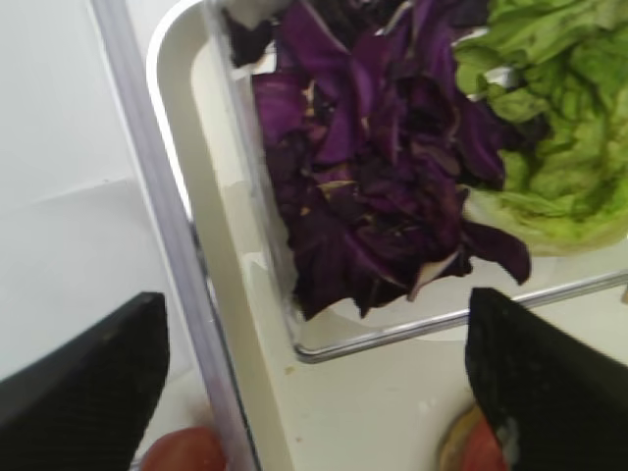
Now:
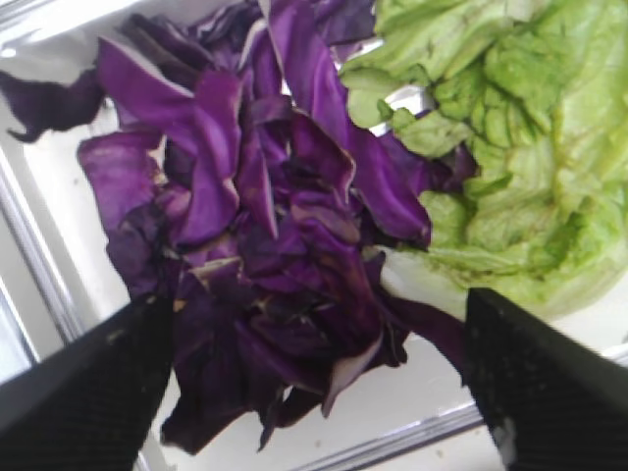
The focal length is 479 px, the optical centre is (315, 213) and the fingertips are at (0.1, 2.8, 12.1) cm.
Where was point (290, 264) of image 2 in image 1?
[395, 190]
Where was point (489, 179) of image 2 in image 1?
[558, 142]
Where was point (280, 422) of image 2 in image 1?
[375, 303]
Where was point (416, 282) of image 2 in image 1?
[489, 213]
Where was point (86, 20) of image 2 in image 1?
out of view
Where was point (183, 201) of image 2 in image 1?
[319, 133]
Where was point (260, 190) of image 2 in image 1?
[389, 129]
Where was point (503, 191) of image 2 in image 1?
[568, 152]
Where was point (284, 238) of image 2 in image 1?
[398, 168]
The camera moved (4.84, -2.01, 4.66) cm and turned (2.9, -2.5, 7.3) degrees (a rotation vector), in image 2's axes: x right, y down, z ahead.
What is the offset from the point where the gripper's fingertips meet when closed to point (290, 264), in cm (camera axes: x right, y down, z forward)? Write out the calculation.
Same point in image 1: (395, 190)
Lens distortion: small
With the camera's turn undone = (395, 190) rotated by (-2.9, 2.5, -7.3) degrees = (414, 203)
Disparity in x = 414 - 290 = 124 px
Pixels from centre = 414 - 315 = 99 px
Depth = (focal length * move right - pixels from centre * move ahead) / disparity = (479 * 4.84 - 99 * 4.66) / 124 = (2318.36 - 461.34) / 124 = 1857.02 / 124 = 15.0 cm
Right of the camera = (x - centre x) * depth / focal length = (290 - 315) * 15.0 / 479 = -0.8 cm
Down from the camera = (y - centre y) * depth / focal length = (264 - 213) * 15.0 / 479 = 1.6 cm
Offset = (right, down, depth) - fingertips = (-0.8, 1.6, 15.0) - (0.1, 2.8, 12.1) = (-0.9, -1.2, 2.9) cm
Between the fingers? no
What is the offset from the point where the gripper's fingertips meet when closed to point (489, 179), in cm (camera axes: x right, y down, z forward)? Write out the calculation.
Same point in image 1: (558, 142)
Lens distortion: small
With the camera's turn undone = (558, 142) rotated by (-2.9, 2.5, -7.3) degrees = (573, 133)
Disparity in x = 573 - 489 = 84 px
Pixels from centre = 573 - 315 = 258 px
Depth = (focal length * move right - pixels from centre * move ahead) / disparity = (479 * 4.84 - 258 * 4.66) / 84 = (2318.36 - 1202.28) / 84 = 1116.08 / 84 = 13.3 cm
Right of the camera = (x - centre x) * depth / focal length = (489 - 315) * 13.3 / 479 = 4.8 cm
Down from the camera = (y - centre y) * depth / focal length = (179 - 213) * 13.3 / 479 = -0.9 cm
Offset = (right, down, depth) - fingertips = (4.8, -0.9, 13.3) - (0.1, 2.8, 12.1) = (4.7, -3.7, 1.2) cm
Between the fingers? no
